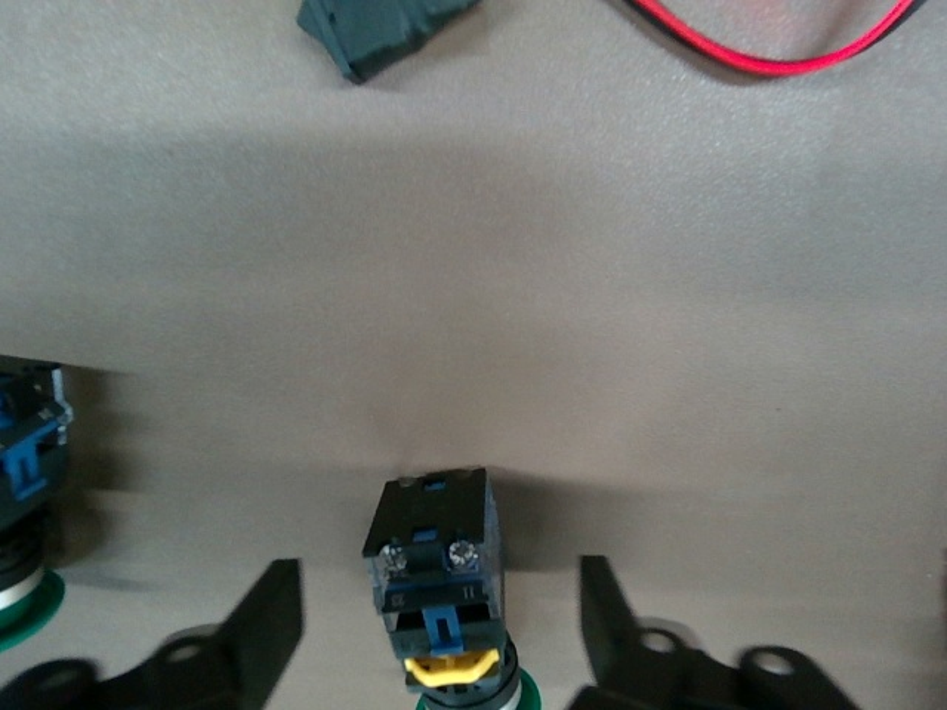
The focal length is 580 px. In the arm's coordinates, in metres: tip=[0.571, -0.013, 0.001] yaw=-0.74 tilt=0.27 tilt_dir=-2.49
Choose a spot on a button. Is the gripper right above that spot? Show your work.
Button: pixel (432, 568)
Where the gripper would land: (442, 578)
Gap right in the picture: about 0.001 m
Gap up in the picture: about 0.021 m
Picture right, in the arm's axes = (cos(yaw), sin(yaw)) = (cos(-0.74), sin(-0.74)) = (0.738, -0.674)
Picture up, in the arm's axes = (-sin(yaw), cos(yaw)) = (0.674, 0.738)
Move = gap right * picture right + gap up * picture up = 0.001 * (0.738, -0.674) + 0.021 * (0.674, 0.738) = (0.015, 0.015) m
Target = tip + move = (0.571, -0.013) + (0.015, 0.015) = (0.586, 0.002) m
Distance to move = sqrt(0.015^2 + 0.015^2) = 0.021 m
Lined up (within 0.02 m)? 0.021 >= 0.02, so no
